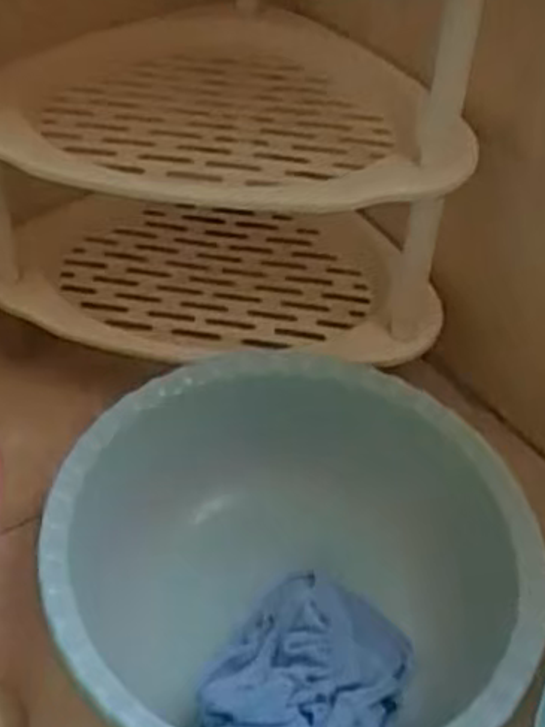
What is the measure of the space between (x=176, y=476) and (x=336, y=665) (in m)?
0.194

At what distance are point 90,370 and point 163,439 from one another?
23.9 cm

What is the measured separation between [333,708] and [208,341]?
0.376 meters

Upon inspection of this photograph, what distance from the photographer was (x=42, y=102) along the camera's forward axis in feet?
2.956

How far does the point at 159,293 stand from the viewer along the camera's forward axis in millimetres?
998

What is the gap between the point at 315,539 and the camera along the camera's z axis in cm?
80.5

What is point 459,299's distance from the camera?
95.6cm

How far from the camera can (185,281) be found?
1.013m

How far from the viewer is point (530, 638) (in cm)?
70.1

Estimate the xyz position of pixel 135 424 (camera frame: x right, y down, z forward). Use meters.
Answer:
(-0.118, 0.052, 0.815)

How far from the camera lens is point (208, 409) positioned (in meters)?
0.827

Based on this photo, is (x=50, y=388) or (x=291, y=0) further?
(x=50, y=388)

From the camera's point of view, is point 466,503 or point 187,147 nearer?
point 466,503

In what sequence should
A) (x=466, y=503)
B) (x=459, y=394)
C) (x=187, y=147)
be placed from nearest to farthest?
1. (x=466, y=503)
2. (x=187, y=147)
3. (x=459, y=394)

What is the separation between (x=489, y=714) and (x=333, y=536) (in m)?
0.193

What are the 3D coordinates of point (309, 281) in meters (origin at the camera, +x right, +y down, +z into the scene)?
(0.039, -0.089, 1.020)

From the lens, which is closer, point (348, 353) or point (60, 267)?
point (348, 353)

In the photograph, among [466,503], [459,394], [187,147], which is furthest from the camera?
[459,394]

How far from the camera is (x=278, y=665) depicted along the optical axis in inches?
28.17

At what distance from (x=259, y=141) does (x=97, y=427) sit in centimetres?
30.6

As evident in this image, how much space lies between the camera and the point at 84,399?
1.022 metres

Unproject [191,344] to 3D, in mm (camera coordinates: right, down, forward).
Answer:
(-81, -20, 950)

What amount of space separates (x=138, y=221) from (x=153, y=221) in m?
0.017
